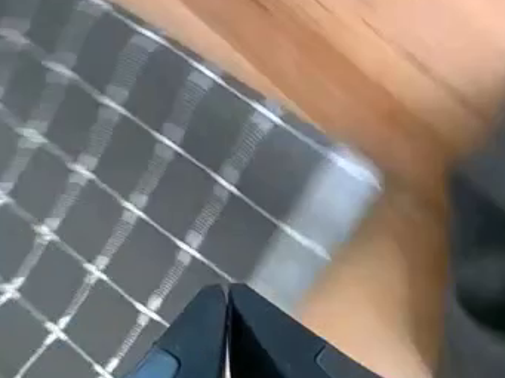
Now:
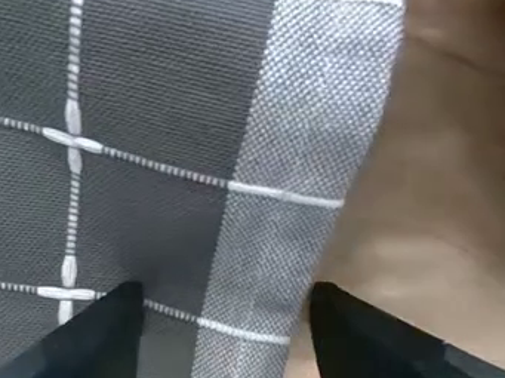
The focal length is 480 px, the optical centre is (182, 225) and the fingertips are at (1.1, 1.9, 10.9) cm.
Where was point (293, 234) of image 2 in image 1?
[301, 260]
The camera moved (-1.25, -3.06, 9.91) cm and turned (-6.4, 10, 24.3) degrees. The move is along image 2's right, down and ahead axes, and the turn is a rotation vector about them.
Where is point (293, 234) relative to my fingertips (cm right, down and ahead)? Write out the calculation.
Match in image 1: (301, 260)
Lens distortion: small
Corrected for the turn = (301, 260) rotated by (6.4, -10, -24.3) degrees = (210, 174)
Parallax in x = 210 − 293 = -83 px
Pixels from centre = 210 − 182 = 28 px
Depth = (focal length × move right − pixels from centre × move ahead) ÷ parallax = (480 × (-1.25) − 28 × 9.91) ÷ (-83) = (-600 − 277.48) ÷ (-83) = -877.48 ÷ (-83) = 10.6 cm
Right of the camera = (x − centre x) × depth ÷ focal length = (293 − 182) × 10.6 ÷ 480 = 2.5 cm
Down from the camera = (y − centre y) × depth ÷ focal length = (234 − 225) × 10.6 ÷ 480 = 0.2 cm
Offset = (right, down, depth) − fingertips = (2.5, 0.2, 10.6) − (1.1, 1.9, 10.9) = (1.4, -1.7, -0.3) cm
Would closing now pinch that exact spot? maybe
